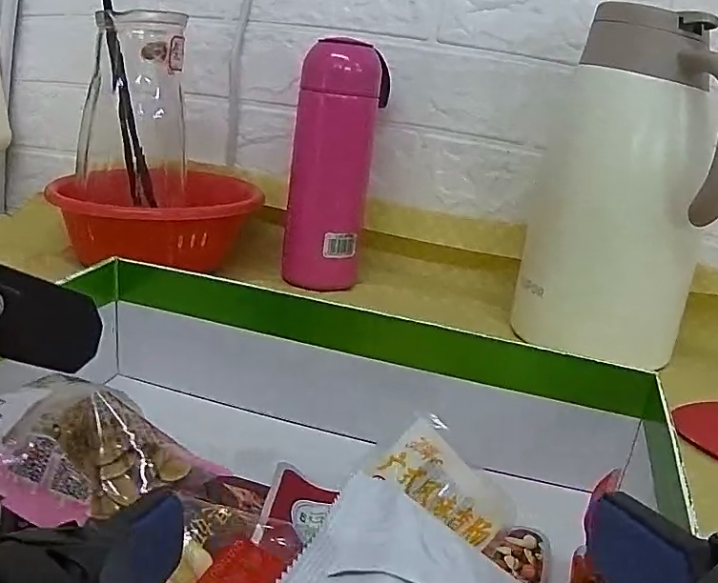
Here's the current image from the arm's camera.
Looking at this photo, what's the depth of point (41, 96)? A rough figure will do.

Roughly 73 cm.

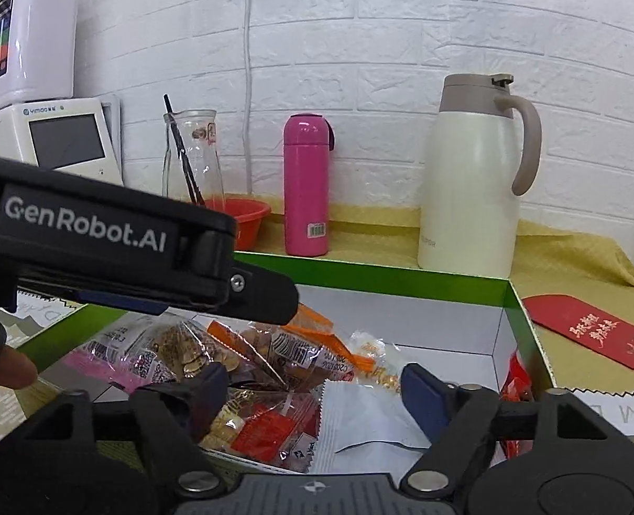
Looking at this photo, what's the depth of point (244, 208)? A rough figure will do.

Roughly 63 cm.

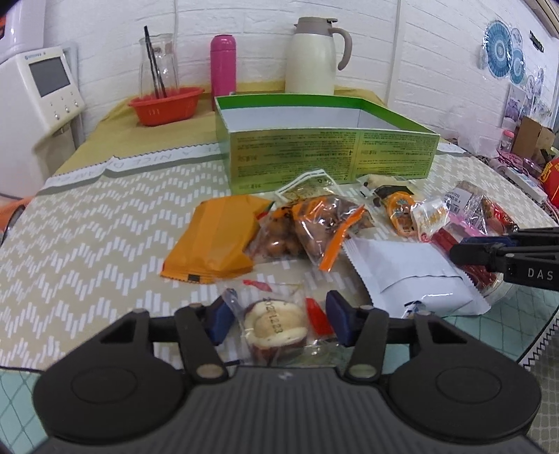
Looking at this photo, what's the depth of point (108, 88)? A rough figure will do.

Roughly 51 cm.

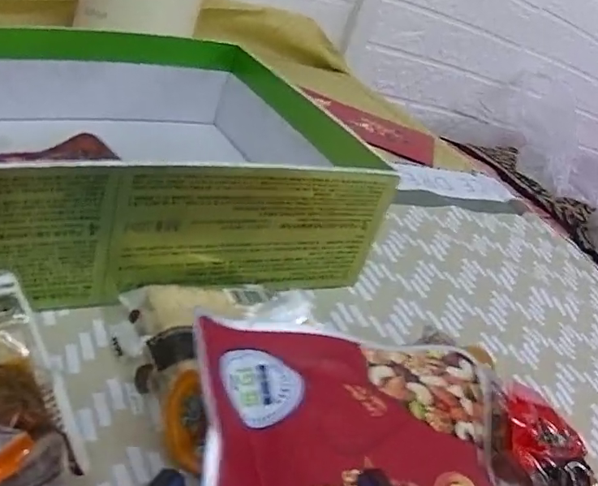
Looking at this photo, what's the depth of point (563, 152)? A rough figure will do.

Roughly 88 cm.

